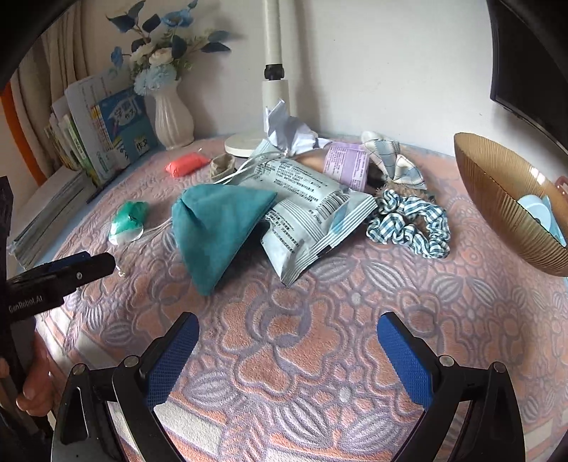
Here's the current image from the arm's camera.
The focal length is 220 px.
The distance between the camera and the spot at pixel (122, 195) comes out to 29.1 centimetres.
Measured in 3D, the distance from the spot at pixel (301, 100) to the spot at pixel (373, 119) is 14.5 centimetres.
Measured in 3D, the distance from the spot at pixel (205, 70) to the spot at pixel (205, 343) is 51.0 centimetres.
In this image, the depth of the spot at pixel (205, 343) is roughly 13.2 centimetres.
